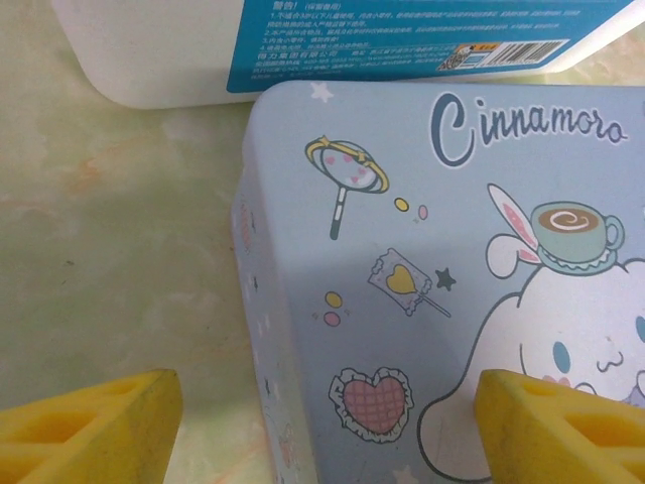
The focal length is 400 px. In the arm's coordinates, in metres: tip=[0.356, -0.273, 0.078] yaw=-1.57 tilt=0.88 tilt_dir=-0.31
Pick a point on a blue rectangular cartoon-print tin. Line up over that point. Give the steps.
Blue rectangular cartoon-print tin: at (435, 234)
Spot straight below the gripper: (327, 365)
Error right in the image ~ 0.023 m
Error up in the image ~ 0.032 m
Image right, in the arm's axes = (cos(yaw), sin(yaw)) = (cos(-1.57), sin(-1.57)) = (0.001, -1.000)
Image up, in the arm's axes = (-sin(yaw), cos(yaw)) = (1.000, 0.001)
Move = error right * image right + error up * image up = 0.023 * (0.001, -1.000) + 0.032 * (1.000, 0.001) = (0.032, -0.023) m
Goal = tip + move = (0.356, -0.273) + (0.032, -0.023) = (0.388, -0.296) m
Length of the move = sqrt(0.032**2 + (-0.023)**2) = 0.039 m
Lined up already (within 0.02 m)? 0.039 >= 0.02, so no
